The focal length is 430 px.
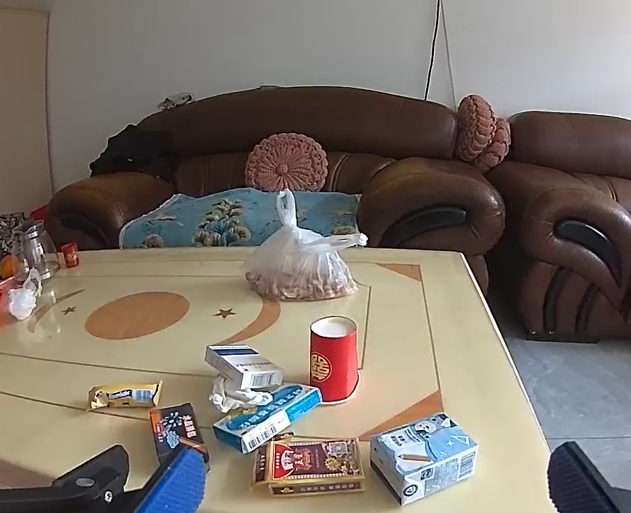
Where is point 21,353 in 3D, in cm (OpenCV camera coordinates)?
(-53.4, 14.4, 62.2)

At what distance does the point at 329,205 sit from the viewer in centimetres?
163.2

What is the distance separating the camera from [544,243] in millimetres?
1319

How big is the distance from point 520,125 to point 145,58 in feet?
6.99

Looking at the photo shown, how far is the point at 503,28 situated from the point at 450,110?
614 millimetres

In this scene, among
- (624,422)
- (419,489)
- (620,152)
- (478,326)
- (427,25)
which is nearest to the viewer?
(419,489)

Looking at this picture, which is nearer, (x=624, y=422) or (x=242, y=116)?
(x=624, y=422)

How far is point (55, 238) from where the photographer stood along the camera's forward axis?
1.73 metres

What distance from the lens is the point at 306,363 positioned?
1.879 ft

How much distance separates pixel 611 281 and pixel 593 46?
55.77 inches

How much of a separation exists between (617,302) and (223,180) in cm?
177.9

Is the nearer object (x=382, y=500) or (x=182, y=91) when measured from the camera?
(x=382, y=500)

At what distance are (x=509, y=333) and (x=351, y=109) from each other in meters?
1.23

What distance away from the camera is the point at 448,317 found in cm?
69.0

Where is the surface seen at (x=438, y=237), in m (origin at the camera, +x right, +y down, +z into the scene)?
(0.404, -0.069, 1.379)

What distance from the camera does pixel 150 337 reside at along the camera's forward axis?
26.03 inches

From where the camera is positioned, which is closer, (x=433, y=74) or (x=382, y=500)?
(x=382, y=500)

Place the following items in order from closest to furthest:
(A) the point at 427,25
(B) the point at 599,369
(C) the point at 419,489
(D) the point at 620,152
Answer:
(C) the point at 419,489, (B) the point at 599,369, (D) the point at 620,152, (A) the point at 427,25

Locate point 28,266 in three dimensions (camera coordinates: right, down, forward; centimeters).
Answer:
(-74.4, -0.8, 92.8)

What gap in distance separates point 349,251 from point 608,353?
1144 mm

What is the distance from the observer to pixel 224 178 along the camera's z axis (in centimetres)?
199.2

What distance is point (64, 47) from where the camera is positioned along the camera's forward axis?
232.9 cm

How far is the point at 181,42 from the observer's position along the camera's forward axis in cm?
220.3
